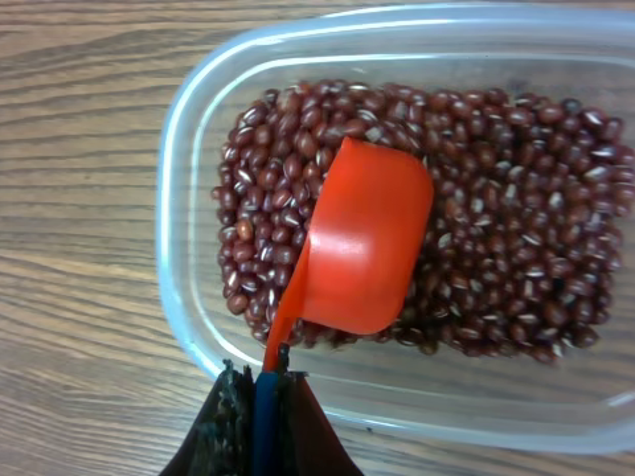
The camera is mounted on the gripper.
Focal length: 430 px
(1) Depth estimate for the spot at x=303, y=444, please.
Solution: About 61 mm
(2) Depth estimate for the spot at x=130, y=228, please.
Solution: About 212 mm
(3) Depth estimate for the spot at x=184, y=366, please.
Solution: About 217 mm
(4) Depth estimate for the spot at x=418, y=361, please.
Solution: About 200 mm
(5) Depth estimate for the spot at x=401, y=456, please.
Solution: About 206 mm
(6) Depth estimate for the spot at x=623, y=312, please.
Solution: About 186 mm
